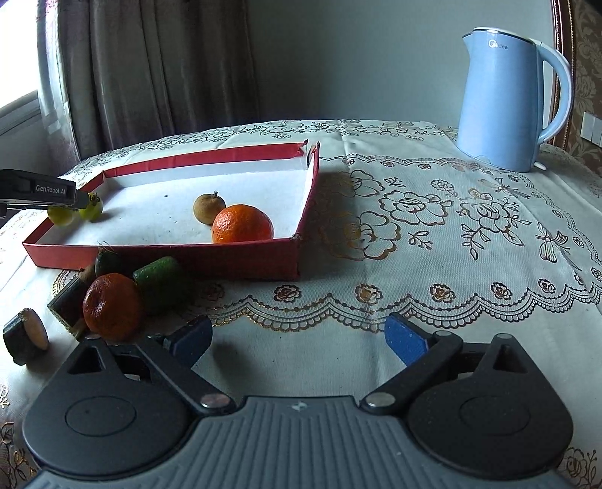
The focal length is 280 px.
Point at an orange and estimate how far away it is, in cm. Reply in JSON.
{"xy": [243, 225], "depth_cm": 17.7}
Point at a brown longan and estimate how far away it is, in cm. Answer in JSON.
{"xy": [208, 209], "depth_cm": 23.7}
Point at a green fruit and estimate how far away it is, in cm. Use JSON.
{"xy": [157, 278], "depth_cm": 15.9}
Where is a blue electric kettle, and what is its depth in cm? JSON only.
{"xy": [504, 101], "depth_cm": 29.0}
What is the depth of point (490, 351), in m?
0.069
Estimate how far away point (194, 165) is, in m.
0.330
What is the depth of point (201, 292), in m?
0.185
